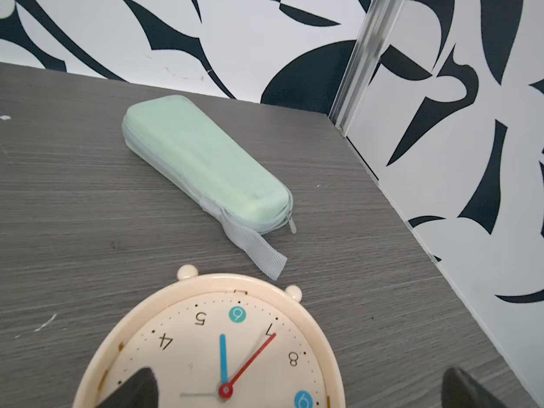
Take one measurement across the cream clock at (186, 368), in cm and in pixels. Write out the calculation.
True size: about 12.0 cm
Edges: (87, 368), (338, 368)
Size in pixels = 338 - 87 = 251 px
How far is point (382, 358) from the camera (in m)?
0.220
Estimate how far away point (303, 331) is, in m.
0.179
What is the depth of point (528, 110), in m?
0.295
